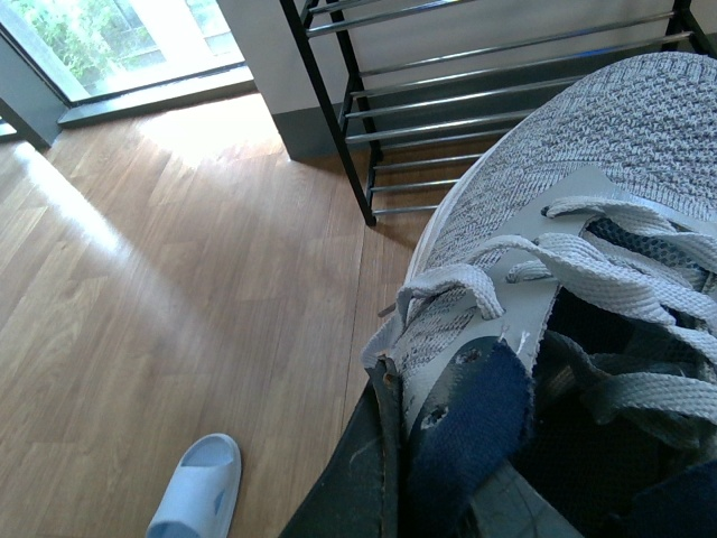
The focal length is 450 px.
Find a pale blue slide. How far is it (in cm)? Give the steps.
Location: (197, 503)
Opposite edges: (169, 481), (236, 498)
Apparent size = √((236 - 169)² + (498 - 481)²) = 69 px
Real size ≈ 9.4 cm
Distance from the camera = focal length × real size / apparent size = 450 × 9.4 / 69 = 61.3 cm
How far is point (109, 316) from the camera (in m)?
0.89
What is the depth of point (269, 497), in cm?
59.2
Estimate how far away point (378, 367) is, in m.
0.08
